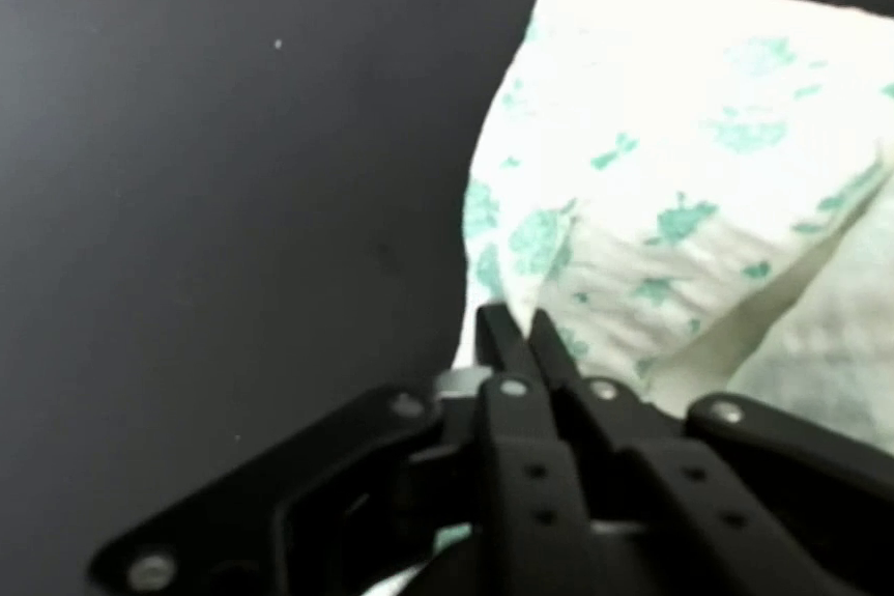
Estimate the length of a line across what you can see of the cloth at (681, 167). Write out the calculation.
Physical size ≈ 7.4 cm
Edge pixels: (498, 92), (840, 233)
Size in the image = √((840 - 498)² + (233 - 92)²) = 370 px
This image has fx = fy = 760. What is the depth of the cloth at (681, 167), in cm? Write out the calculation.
Depth = focal length × physical size / size in the image = 760 × 7.4 / 370 = 15.2 cm
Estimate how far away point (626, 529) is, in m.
0.10
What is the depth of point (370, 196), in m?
0.17
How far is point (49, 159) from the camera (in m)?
0.17
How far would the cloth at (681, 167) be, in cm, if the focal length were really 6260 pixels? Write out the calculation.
Depth = focal length × physical size / size in the image = 6260 × 7.4 / 370 = 125.2 cm
